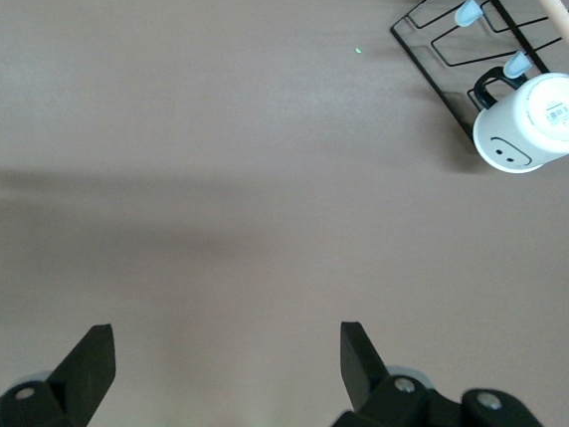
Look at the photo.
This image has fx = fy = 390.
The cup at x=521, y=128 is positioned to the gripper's right.
